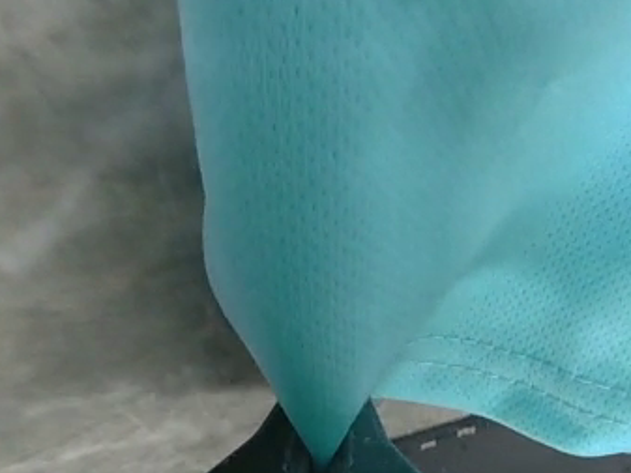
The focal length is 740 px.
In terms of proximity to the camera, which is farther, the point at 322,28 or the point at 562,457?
the point at 562,457

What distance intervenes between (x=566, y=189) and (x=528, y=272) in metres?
0.018

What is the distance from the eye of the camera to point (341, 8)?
0.089m

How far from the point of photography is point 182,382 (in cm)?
13.9

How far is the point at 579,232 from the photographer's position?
131 millimetres

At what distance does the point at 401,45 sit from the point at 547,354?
0.077 metres

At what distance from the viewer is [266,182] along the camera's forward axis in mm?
99

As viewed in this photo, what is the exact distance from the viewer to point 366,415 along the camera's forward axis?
0.386ft

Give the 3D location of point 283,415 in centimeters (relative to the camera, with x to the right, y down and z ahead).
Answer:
(-0.5, 2.9, 11.7)

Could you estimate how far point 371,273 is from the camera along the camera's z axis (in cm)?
11.2

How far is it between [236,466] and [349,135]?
0.046m

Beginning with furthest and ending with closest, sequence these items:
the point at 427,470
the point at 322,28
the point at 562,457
1. the point at 562,457
2. the point at 427,470
3. the point at 322,28

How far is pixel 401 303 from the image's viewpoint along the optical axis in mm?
122

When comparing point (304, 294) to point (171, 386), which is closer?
point (304, 294)

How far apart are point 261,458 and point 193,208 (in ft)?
0.124

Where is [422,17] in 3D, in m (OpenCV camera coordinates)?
(0.013, -0.027, 0.093)

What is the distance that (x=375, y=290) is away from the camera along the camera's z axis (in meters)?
0.114

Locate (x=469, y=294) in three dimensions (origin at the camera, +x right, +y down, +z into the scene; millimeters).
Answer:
(29, 11, 135)

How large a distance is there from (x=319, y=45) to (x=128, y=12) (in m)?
0.022

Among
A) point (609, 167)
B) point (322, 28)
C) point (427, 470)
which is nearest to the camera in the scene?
point (322, 28)

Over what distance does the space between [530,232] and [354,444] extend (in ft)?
0.172

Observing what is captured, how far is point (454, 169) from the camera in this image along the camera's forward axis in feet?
0.364

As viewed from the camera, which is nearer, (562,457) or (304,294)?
(304,294)
